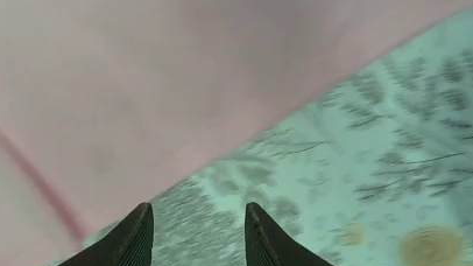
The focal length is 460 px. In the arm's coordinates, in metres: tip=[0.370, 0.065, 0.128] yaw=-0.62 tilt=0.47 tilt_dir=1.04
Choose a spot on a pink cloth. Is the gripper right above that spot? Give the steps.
Pink cloth: pixel (59, 37)
Where the gripper would land: (210, 104)
Error right in the image ≈ -0.081 m
Error up in the image ≈ 0.037 m
Image right, in the arm's axes = (cos(yaw), sin(yaw)) = (cos(-0.62), sin(-0.62)) = (0.814, -0.581)
Image up, in the arm's axes = (-sin(yaw), cos(yaw)) = (0.581, 0.814)
Move = error right * image right + error up * image up = -0.081 * (0.814, -0.581) + 0.037 * (0.581, 0.814) = (-0.044, 0.077) m
New position = tip + move = (0.370, 0.065) + (-0.044, 0.077) = (0.326, 0.142) m
Distance to move = sqrt((-0.044)^2 + 0.077^2) = 0.089 m
Lined up (within 0.02 m)? 0.089 >= 0.02, so no
